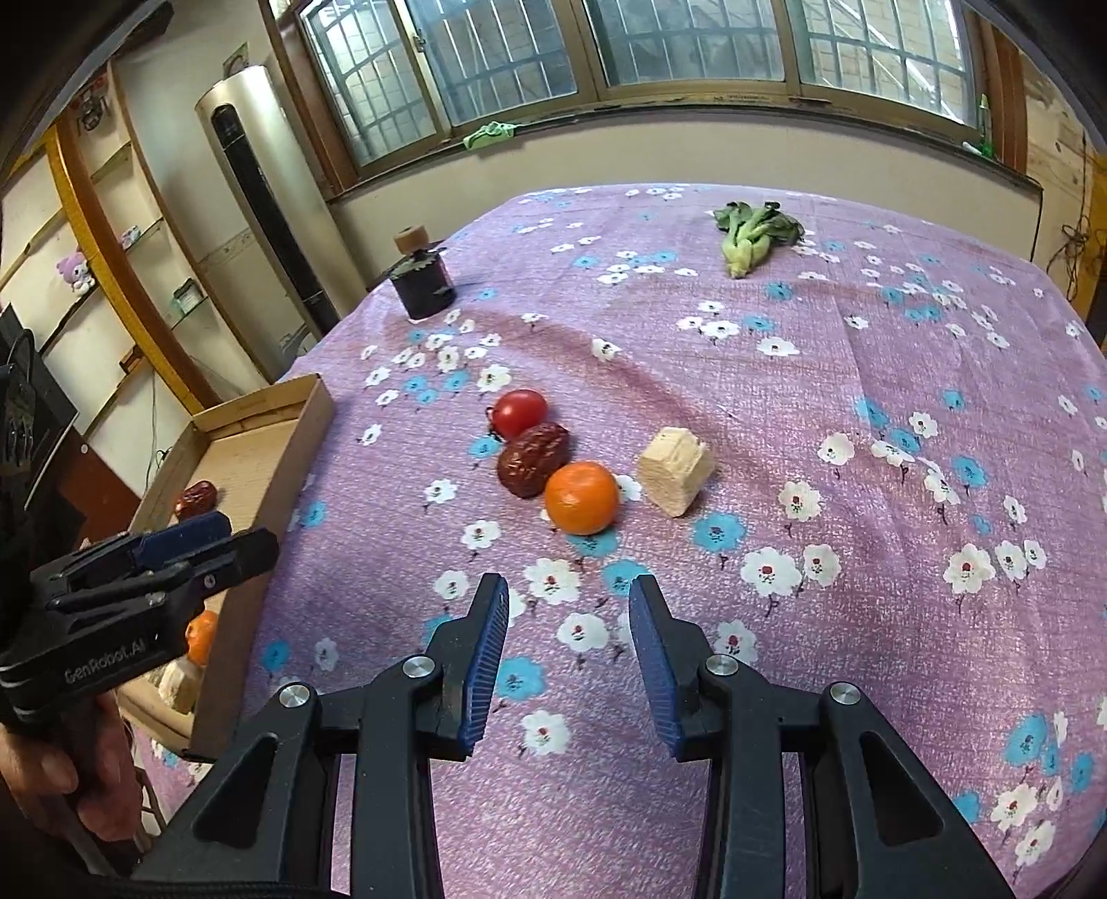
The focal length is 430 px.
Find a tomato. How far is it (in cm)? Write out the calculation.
Pixel: (517, 410)
Edges: (491, 427), (542, 396)
Apparent size = sqrt((542 - 491)^2 + (427 - 396)^2) = 60 px
Physical size: about 3.3 cm
Distance = focal length * physical size / apparent size = 430 * 3.3 / 60 = 23.6 cm
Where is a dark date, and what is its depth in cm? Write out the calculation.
Pixel: (536, 453)
Edges: (507, 489), (560, 426)
Apparent size = sqrt((560 - 507)^2 + (489 - 426)^2) = 82 px
Physical size: about 4.2 cm
Distance = focal length * physical size / apparent size = 430 * 4.2 / 82 = 22.0 cm
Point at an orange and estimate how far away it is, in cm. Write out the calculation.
Pixel: (582, 491)
Edges: (544, 498), (618, 498)
Apparent size = 618 - 544 = 74 px
Physical size: about 3.3 cm
Distance = focal length * physical size / apparent size = 430 * 3.3 / 74 = 19.2 cm
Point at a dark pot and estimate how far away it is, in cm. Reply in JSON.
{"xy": [421, 279], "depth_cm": 36.9}
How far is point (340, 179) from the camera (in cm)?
145.2
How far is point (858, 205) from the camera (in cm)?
39.1
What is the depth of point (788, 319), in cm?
26.5
